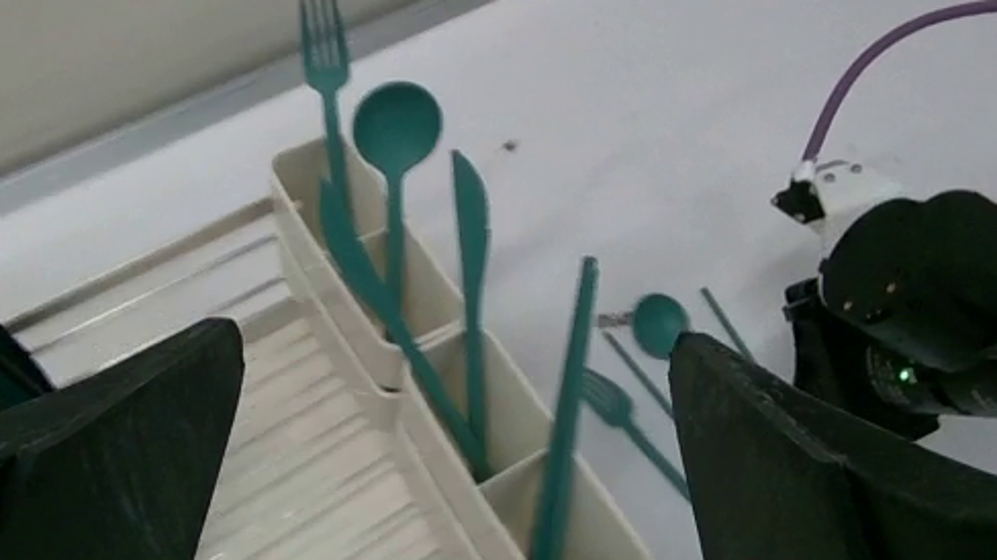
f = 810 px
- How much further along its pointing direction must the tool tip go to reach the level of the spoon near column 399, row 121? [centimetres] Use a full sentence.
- The fingertips would come level with the spoon near column 399, row 121 after a forward move of 20 cm.
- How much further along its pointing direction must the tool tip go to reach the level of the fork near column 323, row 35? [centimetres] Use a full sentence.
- The fingertips would come level with the fork near column 323, row 35 after a forward move of 25 cm.
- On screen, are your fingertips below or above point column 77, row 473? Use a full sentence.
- The fingertips appear above point column 77, row 473 in the picture.
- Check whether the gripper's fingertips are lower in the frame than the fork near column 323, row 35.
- Yes.
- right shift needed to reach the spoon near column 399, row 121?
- no
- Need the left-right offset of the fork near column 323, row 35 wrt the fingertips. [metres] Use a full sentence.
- The arm's lateral step to align the jaws with the fork near column 323, row 35 is 0.07 m left.
